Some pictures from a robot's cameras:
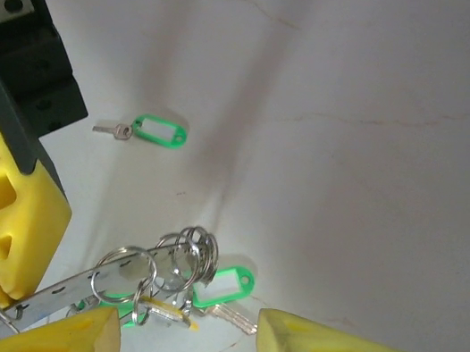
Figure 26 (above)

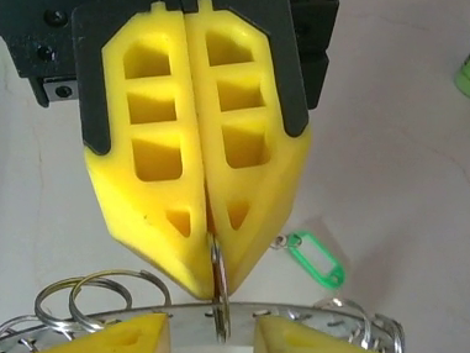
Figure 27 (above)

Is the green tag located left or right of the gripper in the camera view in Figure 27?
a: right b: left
a
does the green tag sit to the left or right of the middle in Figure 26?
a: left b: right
a
